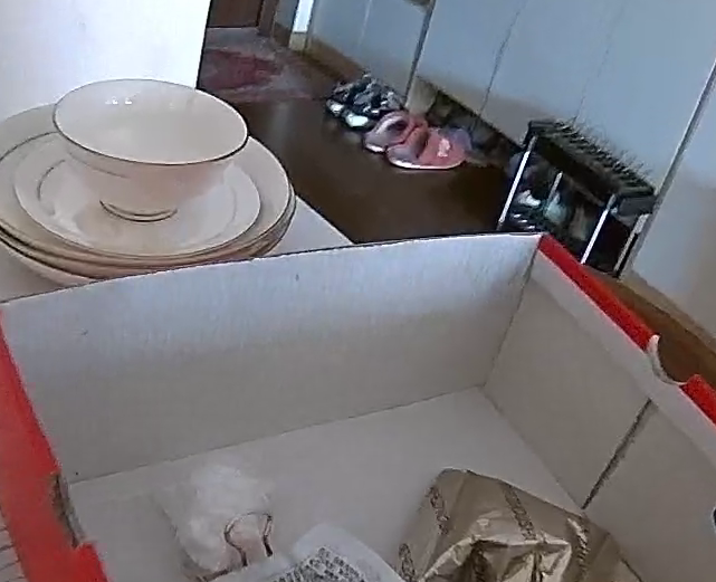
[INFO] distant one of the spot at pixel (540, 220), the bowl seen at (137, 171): The spot at pixel (540, 220)
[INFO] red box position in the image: (37, 473)
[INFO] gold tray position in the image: Not visible
